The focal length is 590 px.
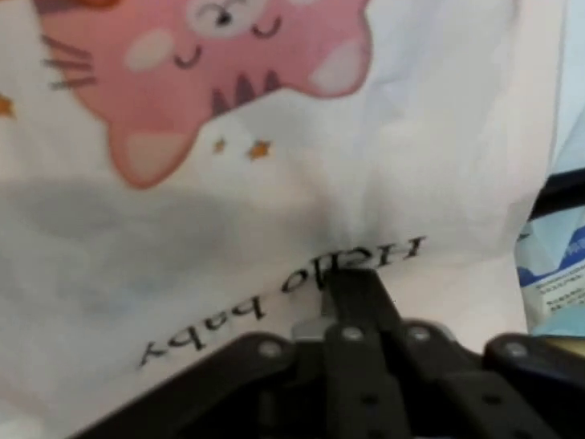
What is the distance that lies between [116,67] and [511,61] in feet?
0.291

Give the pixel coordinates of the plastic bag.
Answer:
(174, 204)

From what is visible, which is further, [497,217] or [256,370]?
[497,217]

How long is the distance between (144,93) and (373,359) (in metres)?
0.071

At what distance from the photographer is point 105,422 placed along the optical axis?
0.094m

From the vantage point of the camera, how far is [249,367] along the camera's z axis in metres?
0.112

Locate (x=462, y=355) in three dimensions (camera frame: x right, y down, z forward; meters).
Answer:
(0.035, 0.028, 0.124)

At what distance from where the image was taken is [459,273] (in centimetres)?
17.4

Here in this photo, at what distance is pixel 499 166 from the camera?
0.151 meters

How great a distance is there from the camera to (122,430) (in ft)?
0.303

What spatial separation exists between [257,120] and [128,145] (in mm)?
29

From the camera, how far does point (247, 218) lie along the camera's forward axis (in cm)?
14.2

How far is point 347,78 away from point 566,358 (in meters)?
0.073

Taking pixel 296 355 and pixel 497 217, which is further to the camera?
pixel 497 217

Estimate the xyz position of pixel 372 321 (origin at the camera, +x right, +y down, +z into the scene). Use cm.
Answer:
(1.8, 2.4, 13.7)

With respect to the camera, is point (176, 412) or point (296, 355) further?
point (296, 355)

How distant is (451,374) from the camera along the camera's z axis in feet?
0.351

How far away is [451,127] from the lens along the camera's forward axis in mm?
144
